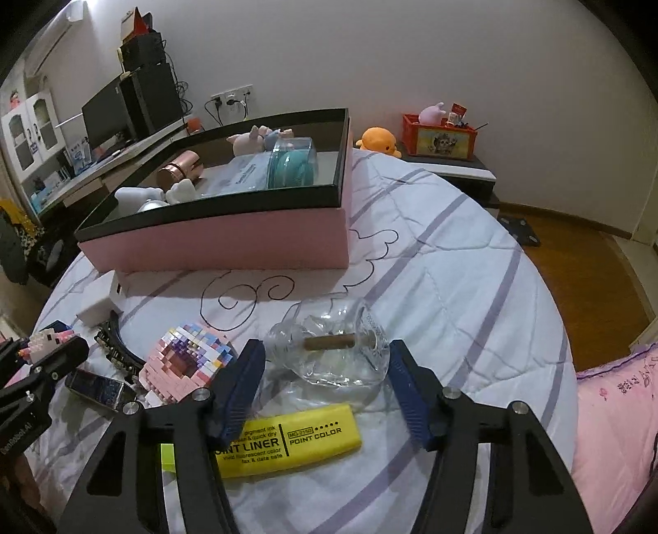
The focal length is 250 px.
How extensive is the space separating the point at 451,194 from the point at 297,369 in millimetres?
203

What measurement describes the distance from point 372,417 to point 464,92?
1.427 metres

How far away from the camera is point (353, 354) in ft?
0.365

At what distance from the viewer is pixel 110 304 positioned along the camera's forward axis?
0.151m

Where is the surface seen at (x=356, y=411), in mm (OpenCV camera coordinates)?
(15, 58, 102)

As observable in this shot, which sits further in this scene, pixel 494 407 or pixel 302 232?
pixel 302 232

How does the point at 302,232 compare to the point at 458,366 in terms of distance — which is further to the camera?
the point at 302,232

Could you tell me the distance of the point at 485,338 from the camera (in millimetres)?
114

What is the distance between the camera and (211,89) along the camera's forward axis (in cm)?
94.8

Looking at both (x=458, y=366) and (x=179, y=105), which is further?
(x=179, y=105)

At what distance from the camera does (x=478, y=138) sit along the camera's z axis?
102.0cm

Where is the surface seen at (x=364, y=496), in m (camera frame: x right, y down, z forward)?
(0.017, 0.088, 0.075)

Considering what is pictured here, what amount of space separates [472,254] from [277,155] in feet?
0.544

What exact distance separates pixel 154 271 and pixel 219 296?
88mm

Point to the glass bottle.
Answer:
(333, 349)

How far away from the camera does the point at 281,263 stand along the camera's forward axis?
0.539ft

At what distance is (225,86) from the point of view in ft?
3.079

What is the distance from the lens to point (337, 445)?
0.086 m
